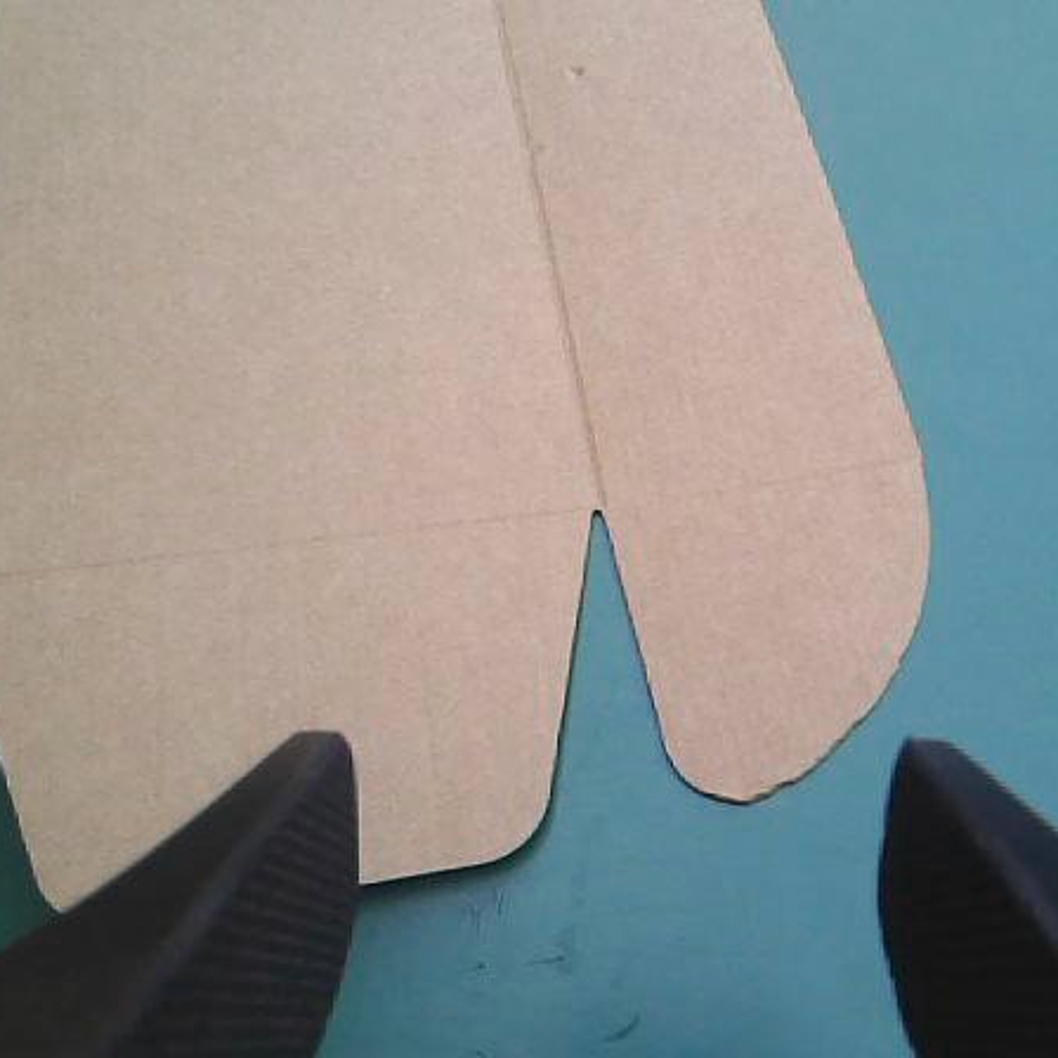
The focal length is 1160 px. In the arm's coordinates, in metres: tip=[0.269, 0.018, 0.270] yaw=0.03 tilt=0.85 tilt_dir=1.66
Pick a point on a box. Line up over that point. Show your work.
Box: pixel (258, 355)
Where the gripper would land: (653, 1001)
Gap right in the image: about -0.121 m
Gap up in the image: about 0.183 m
Image right, in the arm's axes = (cos(yaw), sin(yaw)) = (cos(0.03), sin(0.03)) = (1.000, 0.030)
Image up, in the arm's axes = (-sin(yaw), cos(yaw)) = (-0.030, 1.000)
Move = gap right * image right + gap up * image up = -0.121 * (1.000, 0.030) + 0.183 * (-0.030, 1.000) = (-0.126, 0.179) m
New position = tip + move = (0.269, 0.018) + (-0.126, 0.179) = (0.143, 0.197) m
Distance to move = sqrt((-0.126)^2 + 0.179^2) = 0.219 m
Already lined up (within 0.02 m)? 0.219 >= 0.02, so no
